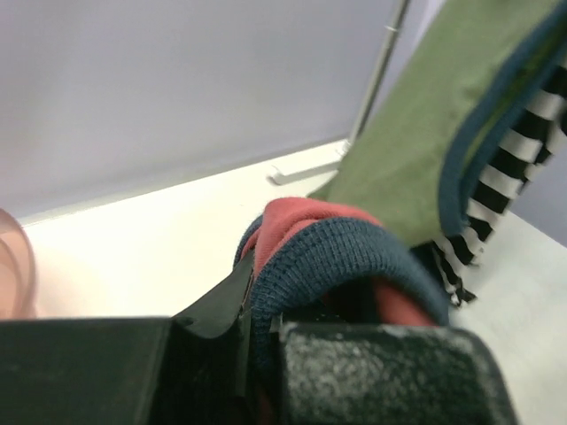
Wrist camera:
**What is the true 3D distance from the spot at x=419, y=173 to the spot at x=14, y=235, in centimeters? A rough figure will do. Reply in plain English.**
In the real scene, the spot at x=419, y=173 and the spot at x=14, y=235 are separated by 40 centimeters, point to point.

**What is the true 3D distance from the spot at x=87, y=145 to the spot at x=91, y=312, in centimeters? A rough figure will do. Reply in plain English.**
In the real scene, the spot at x=87, y=145 and the spot at x=91, y=312 are separated by 25 centimeters, point to point.

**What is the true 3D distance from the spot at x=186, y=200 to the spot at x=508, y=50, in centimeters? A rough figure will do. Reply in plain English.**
In the real scene, the spot at x=186, y=200 and the spot at x=508, y=50 are separated by 46 centimeters, point to point.

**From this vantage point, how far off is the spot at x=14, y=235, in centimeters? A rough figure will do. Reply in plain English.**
Relative to the camera, the spot at x=14, y=235 sits at a depth of 34 centimeters.

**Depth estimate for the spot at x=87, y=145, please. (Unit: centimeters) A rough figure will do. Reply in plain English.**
The spot at x=87, y=145 lies at roughly 51 centimeters from the camera.

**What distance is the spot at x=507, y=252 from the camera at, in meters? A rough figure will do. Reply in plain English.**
The spot at x=507, y=252 is at a depth of 0.57 meters.

